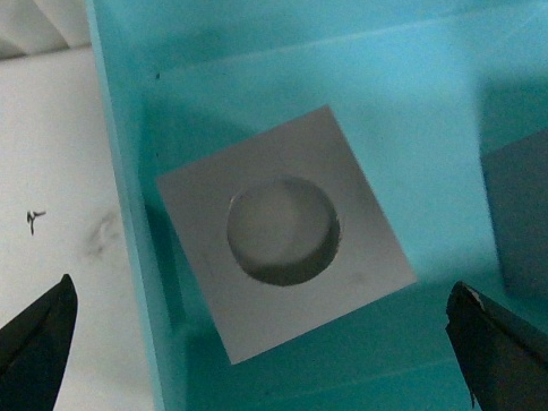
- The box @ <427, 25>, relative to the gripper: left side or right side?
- right
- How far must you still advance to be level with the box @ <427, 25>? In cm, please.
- ~25.3 cm
